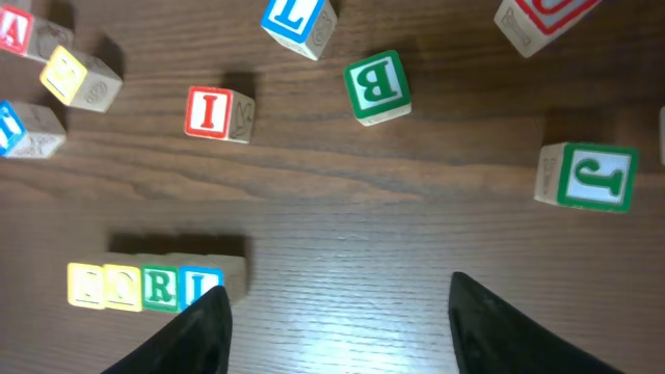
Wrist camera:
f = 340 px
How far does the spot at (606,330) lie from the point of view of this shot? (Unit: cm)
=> About 18 centimeters from the camera.
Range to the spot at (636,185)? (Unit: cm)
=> 18 centimeters, roughly.
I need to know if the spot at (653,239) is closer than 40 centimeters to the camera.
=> yes
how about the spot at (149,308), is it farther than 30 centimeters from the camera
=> no
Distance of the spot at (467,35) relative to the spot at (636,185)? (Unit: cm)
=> About 12 centimeters.
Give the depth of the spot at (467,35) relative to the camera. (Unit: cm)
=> It's 19 centimeters away.
